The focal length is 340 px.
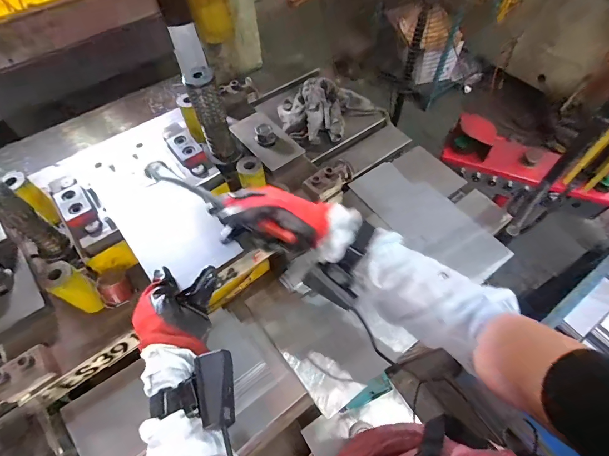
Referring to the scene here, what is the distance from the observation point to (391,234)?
1.336ft

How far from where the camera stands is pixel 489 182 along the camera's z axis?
1.24 meters

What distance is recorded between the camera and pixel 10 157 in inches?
47.15

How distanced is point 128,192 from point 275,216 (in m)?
0.30

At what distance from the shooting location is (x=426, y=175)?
0.82m

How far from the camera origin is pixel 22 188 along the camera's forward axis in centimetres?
54.9

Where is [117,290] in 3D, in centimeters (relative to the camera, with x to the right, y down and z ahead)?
(-27.4, 9.3, 51.4)

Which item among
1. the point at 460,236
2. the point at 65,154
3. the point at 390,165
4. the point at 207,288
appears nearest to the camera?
the point at 207,288

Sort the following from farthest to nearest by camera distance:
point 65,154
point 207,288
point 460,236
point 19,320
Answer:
point 65,154
point 460,236
point 19,320
point 207,288

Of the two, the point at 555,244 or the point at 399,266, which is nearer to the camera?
the point at 399,266

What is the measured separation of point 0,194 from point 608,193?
5.126 ft

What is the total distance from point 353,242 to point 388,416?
119.5cm

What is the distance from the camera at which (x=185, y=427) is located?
32.2 cm

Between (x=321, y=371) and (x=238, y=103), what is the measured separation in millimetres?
574

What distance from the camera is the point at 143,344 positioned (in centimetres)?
37.8

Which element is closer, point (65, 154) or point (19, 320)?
point (19, 320)

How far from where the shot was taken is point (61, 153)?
1181 mm

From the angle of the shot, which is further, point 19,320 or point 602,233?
point 602,233

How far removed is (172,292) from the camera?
44.4 centimetres

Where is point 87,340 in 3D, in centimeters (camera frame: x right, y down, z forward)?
(-32.1, 16.8, 51.8)

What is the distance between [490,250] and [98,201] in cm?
72.5

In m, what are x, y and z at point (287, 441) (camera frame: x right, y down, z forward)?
(-0.059, 0.785, 1.231)

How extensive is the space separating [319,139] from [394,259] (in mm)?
560
